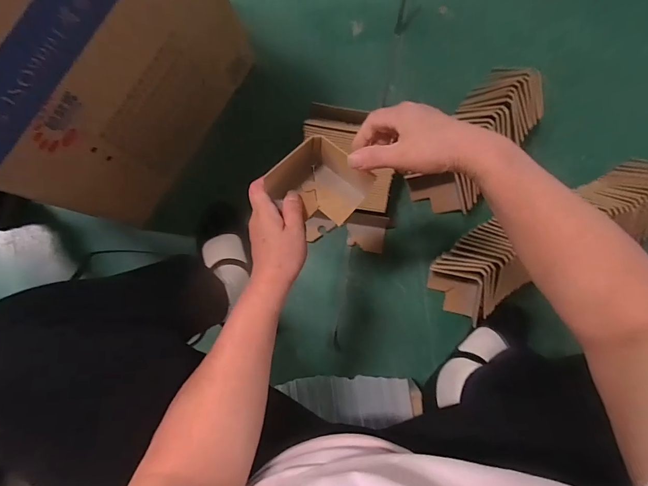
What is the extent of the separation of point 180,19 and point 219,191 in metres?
0.26

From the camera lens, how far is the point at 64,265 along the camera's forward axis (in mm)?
734

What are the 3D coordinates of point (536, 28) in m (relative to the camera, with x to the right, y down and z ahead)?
(0.504, -0.511, 0.899)

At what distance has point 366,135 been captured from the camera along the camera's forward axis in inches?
15.69

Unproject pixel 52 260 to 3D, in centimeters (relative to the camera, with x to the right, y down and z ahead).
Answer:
(-55.8, 3.7, 73.0)

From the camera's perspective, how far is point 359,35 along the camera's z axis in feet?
2.42

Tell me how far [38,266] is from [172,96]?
0.47 m

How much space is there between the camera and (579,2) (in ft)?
2.79

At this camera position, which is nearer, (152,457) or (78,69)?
(152,457)

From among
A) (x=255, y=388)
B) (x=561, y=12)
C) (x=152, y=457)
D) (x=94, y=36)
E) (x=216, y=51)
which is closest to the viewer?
(x=152, y=457)

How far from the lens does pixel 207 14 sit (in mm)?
538

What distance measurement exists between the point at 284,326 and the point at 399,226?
0.910 ft

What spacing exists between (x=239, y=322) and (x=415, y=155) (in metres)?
0.23

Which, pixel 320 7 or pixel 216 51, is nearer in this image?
pixel 216 51

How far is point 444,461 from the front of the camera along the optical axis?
0.27 metres

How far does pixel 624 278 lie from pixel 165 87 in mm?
585

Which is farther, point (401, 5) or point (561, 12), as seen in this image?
point (561, 12)

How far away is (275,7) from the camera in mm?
765

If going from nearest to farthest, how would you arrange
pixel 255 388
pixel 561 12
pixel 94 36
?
pixel 255 388 → pixel 94 36 → pixel 561 12

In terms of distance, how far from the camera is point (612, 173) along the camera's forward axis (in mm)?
611

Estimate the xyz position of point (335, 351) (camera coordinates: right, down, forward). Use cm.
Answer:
(1.9, 19.3, 65.6)

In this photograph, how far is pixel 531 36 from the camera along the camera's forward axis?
0.91 m

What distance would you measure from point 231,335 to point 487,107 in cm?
55.4
